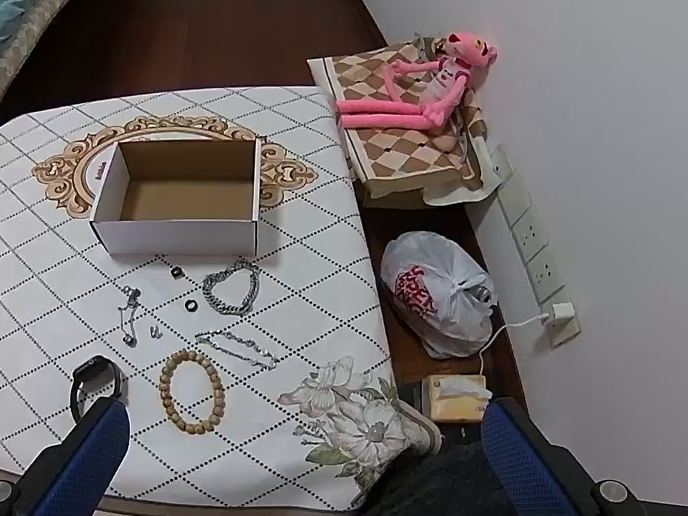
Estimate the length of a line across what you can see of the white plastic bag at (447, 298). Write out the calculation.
Real size: about 30.8 cm
Edge pixels: (400, 236), (483, 346)
Size in the image = sqrt((483 - 400)^2 + (346 - 236)^2) = 138 px
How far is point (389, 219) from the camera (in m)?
1.058
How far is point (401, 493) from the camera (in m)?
0.375
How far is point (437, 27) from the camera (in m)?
0.987
